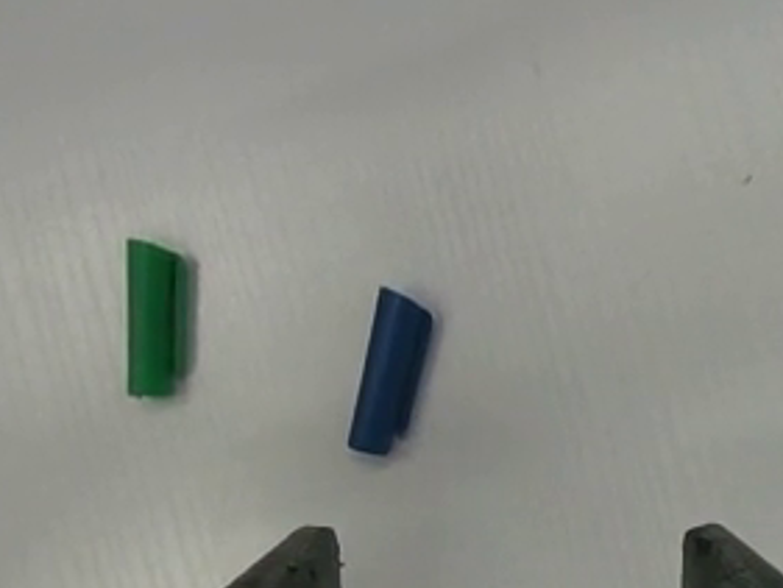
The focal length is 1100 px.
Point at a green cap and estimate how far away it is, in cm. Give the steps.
Position in the image: (154, 271)
Edges: (158, 246), (158, 397)
Apparent size = 397 - 246 = 151 px
Actual size ≈ 4.0 cm
Distance from the camera = focal length × actual size / apparent size = 1100 × 4.0 / 151 = 29.1 cm
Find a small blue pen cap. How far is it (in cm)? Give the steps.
Position in the image: (402, 321)
Edges: (376, 452), (407, 299)
Apparent size = √((407 - 376)² + (452 - 299)²) = 156 px
Actual size ≈ 3.9 cm
Distance from the camera = focal length × actual size / apparent size = 1100 × 3.9 / 156 = 27.5 cm
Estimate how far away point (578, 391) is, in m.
0.274
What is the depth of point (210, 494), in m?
0.292
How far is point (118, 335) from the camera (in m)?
0.298
